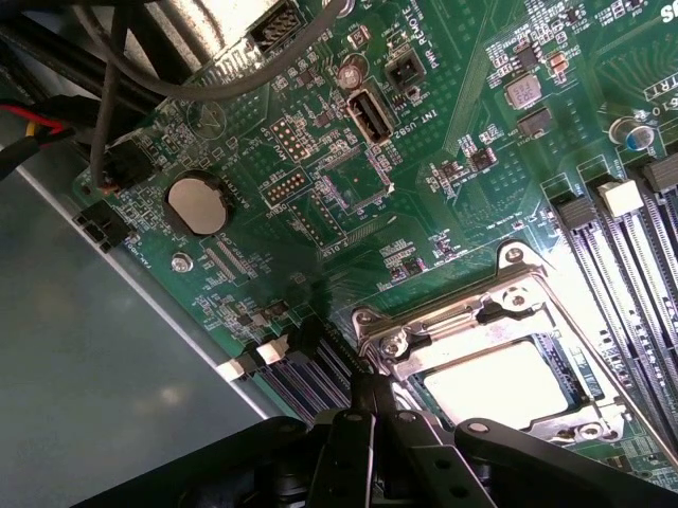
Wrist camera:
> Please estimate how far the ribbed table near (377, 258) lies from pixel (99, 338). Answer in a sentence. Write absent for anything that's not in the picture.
absent
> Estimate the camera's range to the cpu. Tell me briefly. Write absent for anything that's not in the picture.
Depth: 14.9 cm.
